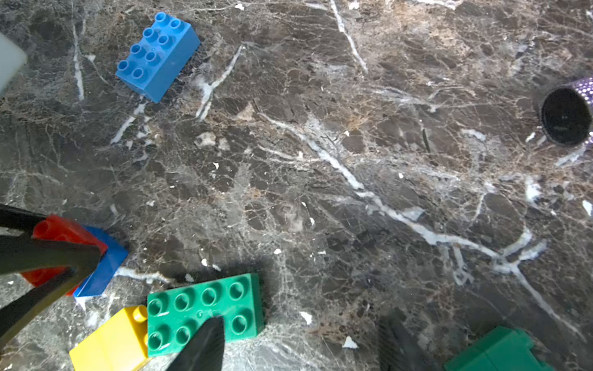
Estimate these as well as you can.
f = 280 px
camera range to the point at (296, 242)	18.6 cm
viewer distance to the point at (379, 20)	22.3 cm
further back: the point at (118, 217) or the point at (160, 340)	The point at (118, 217)
